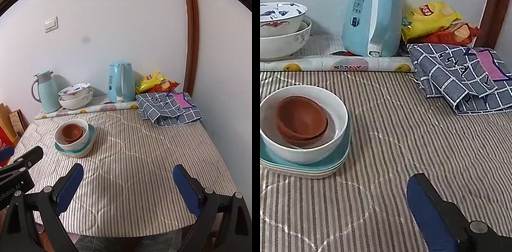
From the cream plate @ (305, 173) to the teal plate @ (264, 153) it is 2.4 inches.
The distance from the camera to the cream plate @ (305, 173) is 12.3 inches.
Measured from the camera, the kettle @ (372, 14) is 19.9 inches away.
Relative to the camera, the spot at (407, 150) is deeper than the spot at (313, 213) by 4.6 inches.
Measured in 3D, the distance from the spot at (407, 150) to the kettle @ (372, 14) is 11.7 inches.
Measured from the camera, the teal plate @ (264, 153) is 11.9 inches away.
